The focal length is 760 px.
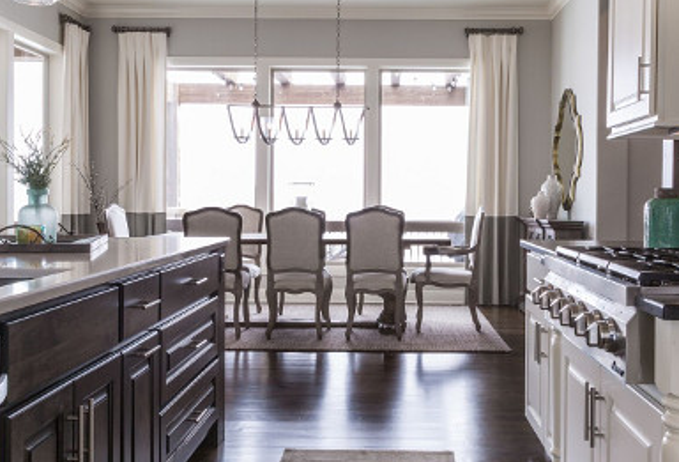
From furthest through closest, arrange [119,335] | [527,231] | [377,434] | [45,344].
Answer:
[527,231]
[377,434]
[119,335]
[45,344]

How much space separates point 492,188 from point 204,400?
16.2 feet

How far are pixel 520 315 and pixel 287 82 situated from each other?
328cm

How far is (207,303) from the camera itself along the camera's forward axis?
9.85ft

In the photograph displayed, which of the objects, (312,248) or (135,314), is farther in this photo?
(312,248)

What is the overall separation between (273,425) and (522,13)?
526cm

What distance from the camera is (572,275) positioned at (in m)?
2.20

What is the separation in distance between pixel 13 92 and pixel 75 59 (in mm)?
1142

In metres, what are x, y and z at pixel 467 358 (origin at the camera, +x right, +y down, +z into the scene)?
(0.84, 0.83, 4.95)

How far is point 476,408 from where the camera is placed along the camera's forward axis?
3821 millimetres

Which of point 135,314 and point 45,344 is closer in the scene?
point 45,344

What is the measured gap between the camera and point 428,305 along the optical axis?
7.37 meters

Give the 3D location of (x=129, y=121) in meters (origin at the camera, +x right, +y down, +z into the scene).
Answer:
(-2.06, -1.08, 7.46)

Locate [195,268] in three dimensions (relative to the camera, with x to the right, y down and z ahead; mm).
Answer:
(-532, 136, 2817)

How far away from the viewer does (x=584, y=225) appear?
6075mm

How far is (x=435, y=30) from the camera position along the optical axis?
24.4 ft

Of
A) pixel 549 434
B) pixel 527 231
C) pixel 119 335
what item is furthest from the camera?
pixel 527 231

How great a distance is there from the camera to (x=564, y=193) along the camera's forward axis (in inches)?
265

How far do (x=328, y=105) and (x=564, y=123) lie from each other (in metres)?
2.37

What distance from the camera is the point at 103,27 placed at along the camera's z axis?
756 centimetres

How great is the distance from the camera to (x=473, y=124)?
7.37m

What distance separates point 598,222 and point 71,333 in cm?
485

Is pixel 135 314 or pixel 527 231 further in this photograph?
pixel 527 231
